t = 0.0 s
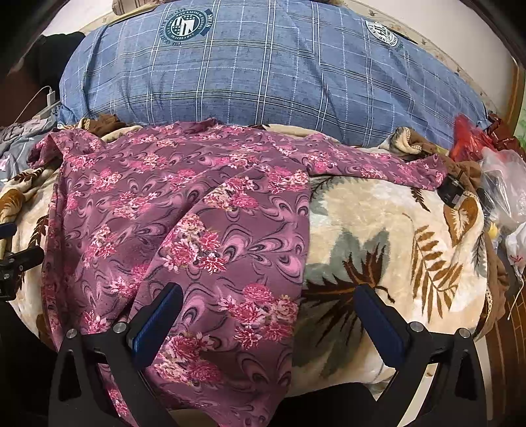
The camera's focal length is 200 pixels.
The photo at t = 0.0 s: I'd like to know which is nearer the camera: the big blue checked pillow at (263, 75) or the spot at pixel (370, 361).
It's the spot at pixel (370, 361).
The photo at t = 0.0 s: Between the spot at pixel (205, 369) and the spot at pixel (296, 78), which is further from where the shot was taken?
The spot at pixel (296, 78) is deeper.
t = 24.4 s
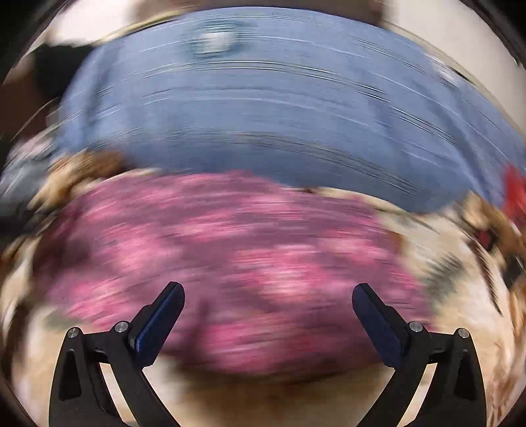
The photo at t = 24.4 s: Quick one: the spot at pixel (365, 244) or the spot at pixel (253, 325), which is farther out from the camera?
The spot at pixel (365, 244) is the farther one.
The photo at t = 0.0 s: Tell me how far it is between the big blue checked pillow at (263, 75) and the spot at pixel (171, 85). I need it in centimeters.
That's roughly 22.7 cm.
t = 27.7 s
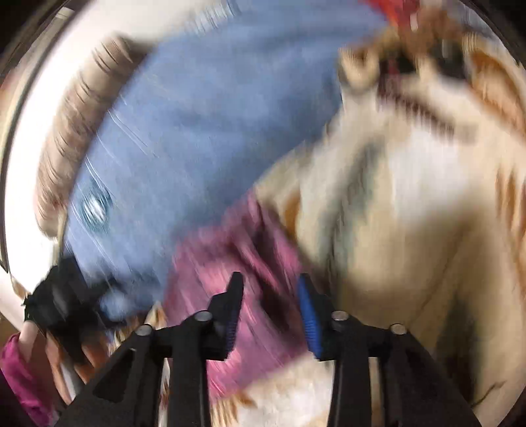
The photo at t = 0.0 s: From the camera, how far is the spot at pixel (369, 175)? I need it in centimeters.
About 28.8 cm.
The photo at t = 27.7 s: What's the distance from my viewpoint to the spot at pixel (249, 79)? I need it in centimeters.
It's about 30.6 cm away.
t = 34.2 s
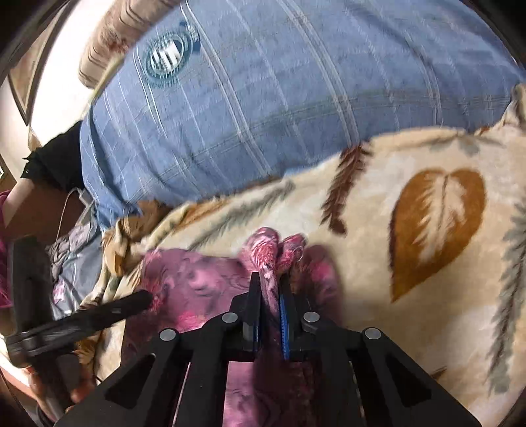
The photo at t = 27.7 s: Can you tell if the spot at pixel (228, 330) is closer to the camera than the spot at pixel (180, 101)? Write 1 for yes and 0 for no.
1
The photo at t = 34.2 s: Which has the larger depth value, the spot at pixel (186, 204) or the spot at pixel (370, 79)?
The spot at pixel (186, 204), by depth.
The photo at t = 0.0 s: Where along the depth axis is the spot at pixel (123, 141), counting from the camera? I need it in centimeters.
Its depth is about 32.1 cm.
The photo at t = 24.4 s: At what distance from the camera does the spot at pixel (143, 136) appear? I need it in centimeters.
It's about 33.3 cm away.
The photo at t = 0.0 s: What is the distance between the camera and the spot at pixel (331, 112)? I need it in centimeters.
It's 41.9 cm away.
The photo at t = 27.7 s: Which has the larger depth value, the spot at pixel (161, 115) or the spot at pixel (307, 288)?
The spot at pixel (161, 115), by depth.
